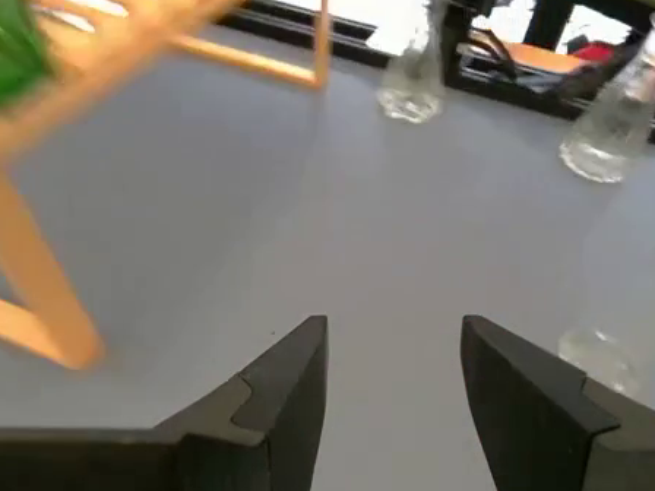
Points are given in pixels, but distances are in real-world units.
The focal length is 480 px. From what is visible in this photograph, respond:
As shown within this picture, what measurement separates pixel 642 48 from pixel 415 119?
21.1 centimetres

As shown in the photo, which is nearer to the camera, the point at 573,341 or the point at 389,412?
the point at 389,412

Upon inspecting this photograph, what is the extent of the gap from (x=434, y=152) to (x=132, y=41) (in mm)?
311

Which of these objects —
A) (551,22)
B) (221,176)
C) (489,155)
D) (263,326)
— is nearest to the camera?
(263,326)

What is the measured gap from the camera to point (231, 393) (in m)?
0.068

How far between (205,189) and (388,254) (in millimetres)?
164

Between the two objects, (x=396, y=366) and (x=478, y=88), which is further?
(x=478, y=88)

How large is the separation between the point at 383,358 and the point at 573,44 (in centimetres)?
75.5

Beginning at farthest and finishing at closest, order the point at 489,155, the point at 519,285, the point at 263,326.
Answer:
the point at 489,155
the point at 519,285
the point at 263,326

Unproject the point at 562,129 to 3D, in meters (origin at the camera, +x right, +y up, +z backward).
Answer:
(0.261, 0.129, -0.515)

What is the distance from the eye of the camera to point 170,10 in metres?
0.257

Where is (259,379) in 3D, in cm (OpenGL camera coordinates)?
(-1.0, -2.1, -7.3)

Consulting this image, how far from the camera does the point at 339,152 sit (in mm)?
456

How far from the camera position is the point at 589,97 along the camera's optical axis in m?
0.526

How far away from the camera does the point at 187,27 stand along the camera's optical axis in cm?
27.5

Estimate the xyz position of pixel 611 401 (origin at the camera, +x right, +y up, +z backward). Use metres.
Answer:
(0.040, -0.022, -0.064)

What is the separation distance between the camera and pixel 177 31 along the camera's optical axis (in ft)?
0.871

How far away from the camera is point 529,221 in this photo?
411 mm

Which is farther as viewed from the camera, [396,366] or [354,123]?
[354,123]

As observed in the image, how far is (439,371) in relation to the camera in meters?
0.306

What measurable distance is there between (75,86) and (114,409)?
17.8 centimetres

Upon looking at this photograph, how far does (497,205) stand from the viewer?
1.382ft

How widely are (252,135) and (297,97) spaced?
86mm
